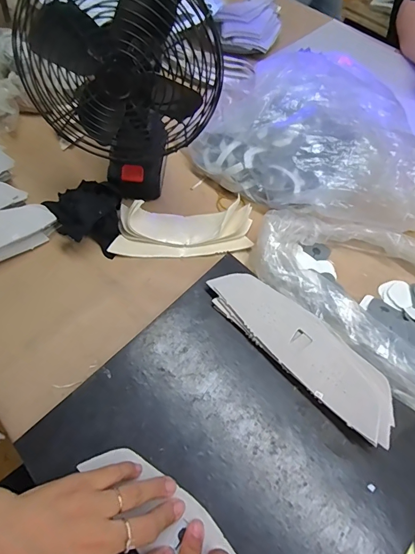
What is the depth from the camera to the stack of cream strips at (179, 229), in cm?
50.5
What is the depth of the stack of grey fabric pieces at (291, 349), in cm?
40.0
